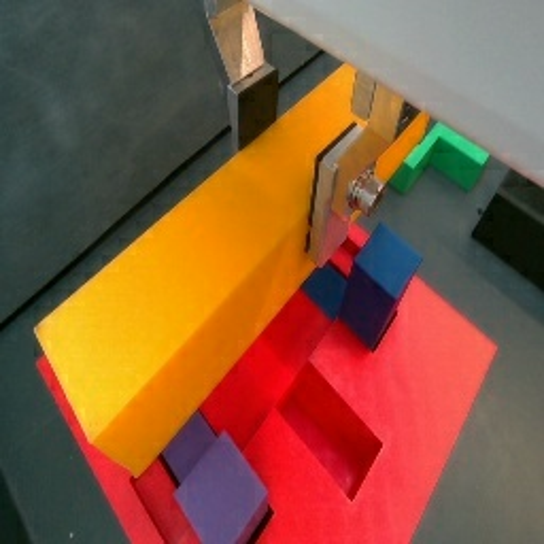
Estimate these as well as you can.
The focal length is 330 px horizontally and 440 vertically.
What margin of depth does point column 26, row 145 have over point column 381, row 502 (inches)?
Approximately 4.1 in
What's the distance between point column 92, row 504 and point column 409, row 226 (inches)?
Approximately 13.3 in
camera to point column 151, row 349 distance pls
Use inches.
Approximately 3.8 in
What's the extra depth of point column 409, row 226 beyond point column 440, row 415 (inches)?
Approximately 5.3 in
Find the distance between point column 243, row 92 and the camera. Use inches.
Approximately 4.9 in
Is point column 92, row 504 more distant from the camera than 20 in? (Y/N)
N
